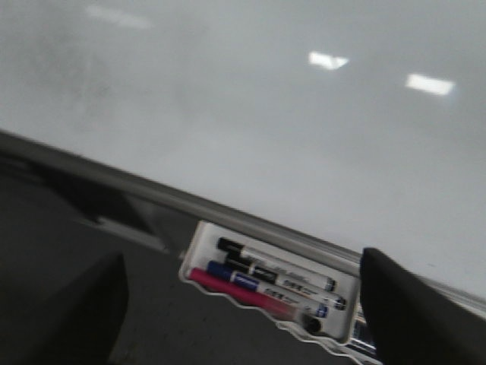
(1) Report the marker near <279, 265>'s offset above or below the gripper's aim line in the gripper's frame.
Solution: 7.1 inches down
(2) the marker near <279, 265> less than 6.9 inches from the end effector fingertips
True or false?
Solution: false
